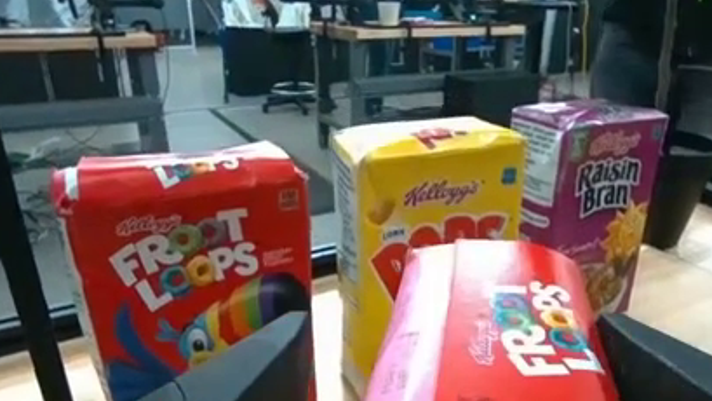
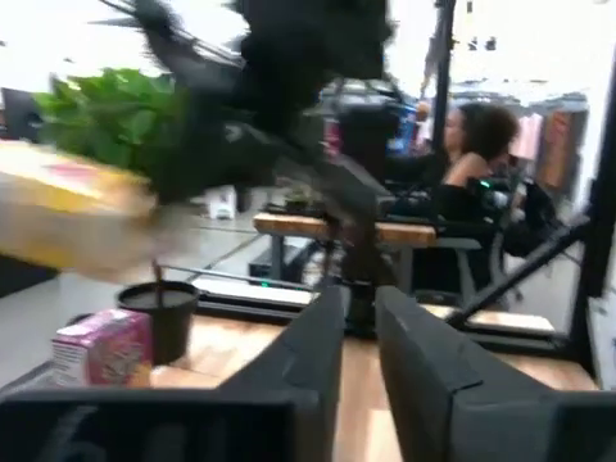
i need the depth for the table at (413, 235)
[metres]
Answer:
1.73
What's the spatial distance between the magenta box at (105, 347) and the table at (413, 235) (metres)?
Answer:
1.51
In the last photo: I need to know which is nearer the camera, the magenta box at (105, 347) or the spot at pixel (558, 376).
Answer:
magenta box at (105, 347)
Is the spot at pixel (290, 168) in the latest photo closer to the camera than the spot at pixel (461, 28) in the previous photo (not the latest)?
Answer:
yes
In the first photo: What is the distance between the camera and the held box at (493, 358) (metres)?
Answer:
0.08
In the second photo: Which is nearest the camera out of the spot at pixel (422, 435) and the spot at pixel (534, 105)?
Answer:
spot at pixel (422, 435)
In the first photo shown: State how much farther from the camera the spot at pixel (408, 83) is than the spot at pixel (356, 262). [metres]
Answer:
3.59
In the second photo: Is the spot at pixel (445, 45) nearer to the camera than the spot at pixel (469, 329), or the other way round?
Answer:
spot at pixel (469, 329)
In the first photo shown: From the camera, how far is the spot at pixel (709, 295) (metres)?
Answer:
0.34
